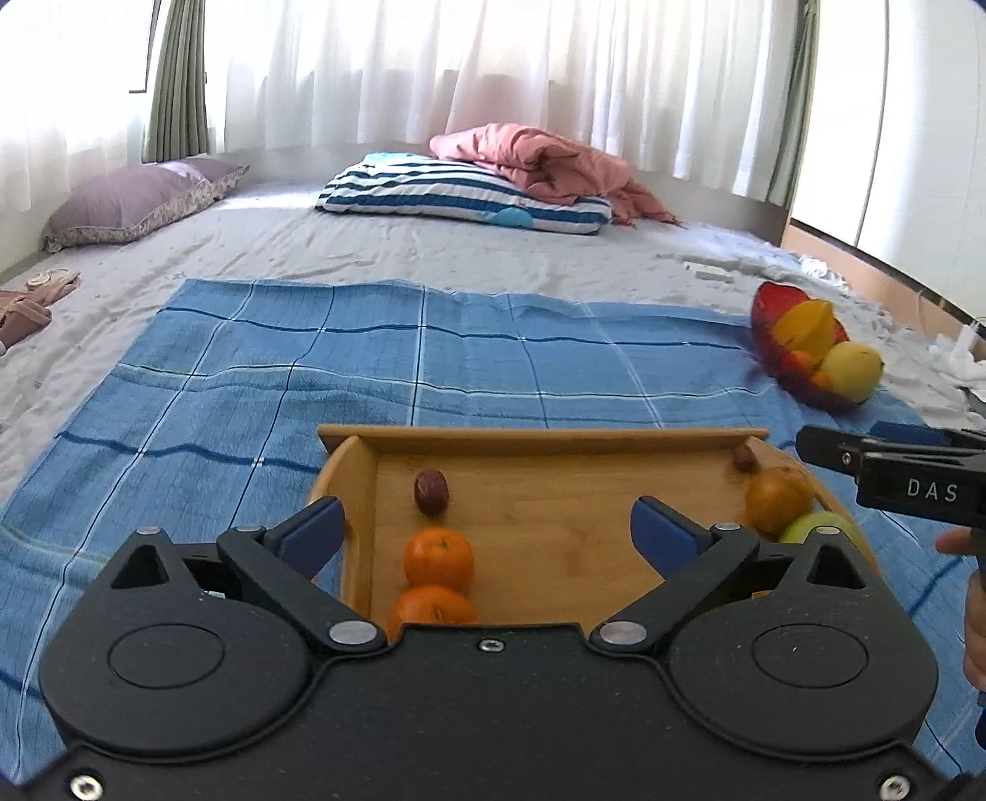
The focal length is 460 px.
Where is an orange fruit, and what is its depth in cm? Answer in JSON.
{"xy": [439, 554], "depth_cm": 21.4}
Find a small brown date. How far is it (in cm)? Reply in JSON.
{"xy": [429, 482], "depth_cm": 27.0}
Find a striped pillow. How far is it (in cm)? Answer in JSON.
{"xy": [385, 182], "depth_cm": 99.1}
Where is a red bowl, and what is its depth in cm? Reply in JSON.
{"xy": [771, 299], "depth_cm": 53.5}
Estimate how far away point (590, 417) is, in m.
0.390
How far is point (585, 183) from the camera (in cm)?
101.5
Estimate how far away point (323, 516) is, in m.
0.121
